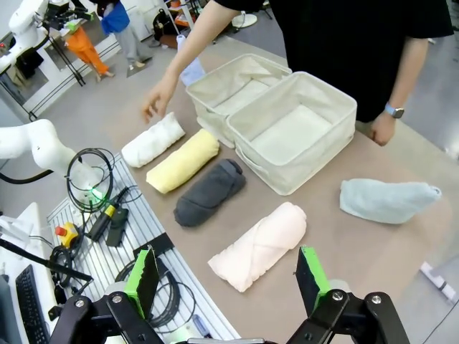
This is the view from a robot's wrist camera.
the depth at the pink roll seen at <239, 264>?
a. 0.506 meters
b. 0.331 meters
a

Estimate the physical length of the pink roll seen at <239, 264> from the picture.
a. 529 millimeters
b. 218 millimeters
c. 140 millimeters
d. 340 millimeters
b

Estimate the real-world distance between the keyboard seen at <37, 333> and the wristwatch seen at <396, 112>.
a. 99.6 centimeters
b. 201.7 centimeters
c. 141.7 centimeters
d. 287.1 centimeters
c

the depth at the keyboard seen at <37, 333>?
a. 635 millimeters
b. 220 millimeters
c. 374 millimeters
a

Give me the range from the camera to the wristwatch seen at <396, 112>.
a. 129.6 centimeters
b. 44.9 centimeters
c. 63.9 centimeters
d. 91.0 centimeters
c

